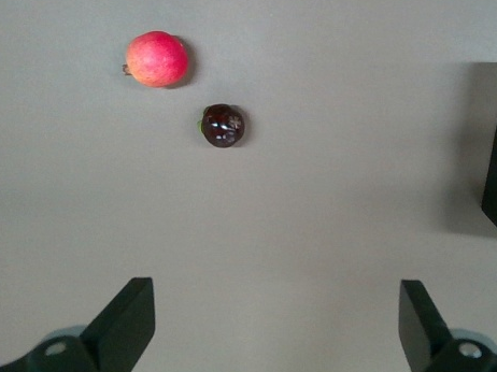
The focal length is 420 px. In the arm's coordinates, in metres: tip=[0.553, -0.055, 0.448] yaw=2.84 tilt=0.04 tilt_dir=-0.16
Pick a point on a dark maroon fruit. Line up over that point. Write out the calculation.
Dark maroon fruit: at (221, 123)
Where the gripper would land: (308, 156)
Offset right in the image: about -0.115 m
Offset up in the image: about 0.054 m
Image right, in the arm's axes = (cos(yaw), sin(yaw)) = (cos(2.84), sin(2.84)) = (-0.955, 0.297)
Image up, in the arm's axes = (-sin(yaw), cos(yaw)) = (-0.297, -0.955)
Move = offset right * image right + offset up * image up = -0.115 * (-0.955, 0.297) + 0.054 * (-0.297, -0.955) = (0.094, -0.086) m
Goal = tip + move = (0.553, -0.055) + (0.094, -0.086) = (0.647, -0.141) m
Length of the move = sqrt(0.094^2 + (-0.086)^2) = 0.127 m
Lined up before moving (within 0.02 m)? 0.127 >= 0.02, so no
